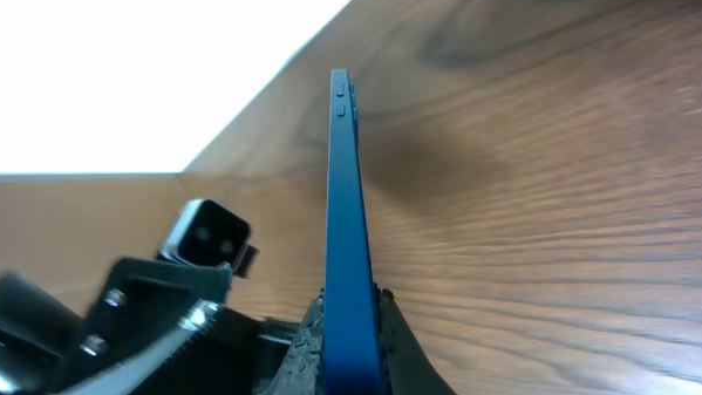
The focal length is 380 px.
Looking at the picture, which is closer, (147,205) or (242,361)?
(242,361)

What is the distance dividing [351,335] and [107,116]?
0.597m

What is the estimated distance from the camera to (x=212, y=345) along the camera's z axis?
207mm

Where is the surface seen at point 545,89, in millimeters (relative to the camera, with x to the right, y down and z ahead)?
(122, -68, 240)

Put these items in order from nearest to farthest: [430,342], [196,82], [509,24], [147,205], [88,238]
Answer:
[509,24]
[430,342]
[196,82]
[88,238]
[147,205]

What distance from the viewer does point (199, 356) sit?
7.88 inches

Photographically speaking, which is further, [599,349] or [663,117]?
[599,349]

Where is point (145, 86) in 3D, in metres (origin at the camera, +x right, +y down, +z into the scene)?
(-0.260, -0.141, 0.470)

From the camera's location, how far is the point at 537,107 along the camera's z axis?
0.244 metres

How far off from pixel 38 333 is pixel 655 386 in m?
0.336

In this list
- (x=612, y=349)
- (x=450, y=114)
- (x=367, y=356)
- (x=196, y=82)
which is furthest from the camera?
(x=196, y=82)

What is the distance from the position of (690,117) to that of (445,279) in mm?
180

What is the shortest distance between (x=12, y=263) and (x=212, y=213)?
2.077ft

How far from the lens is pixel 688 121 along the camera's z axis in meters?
0.190

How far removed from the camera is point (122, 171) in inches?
30.46

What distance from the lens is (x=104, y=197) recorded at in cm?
74.6

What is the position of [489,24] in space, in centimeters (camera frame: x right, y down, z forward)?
(9.7, -12.2, 26.6)

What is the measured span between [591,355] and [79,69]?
0.542 metres

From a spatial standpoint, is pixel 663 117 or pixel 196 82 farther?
pixel 196 82

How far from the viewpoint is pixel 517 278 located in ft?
0.851

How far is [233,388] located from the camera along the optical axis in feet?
0.684

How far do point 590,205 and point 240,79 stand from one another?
1.387 ft

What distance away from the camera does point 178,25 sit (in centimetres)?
37.0
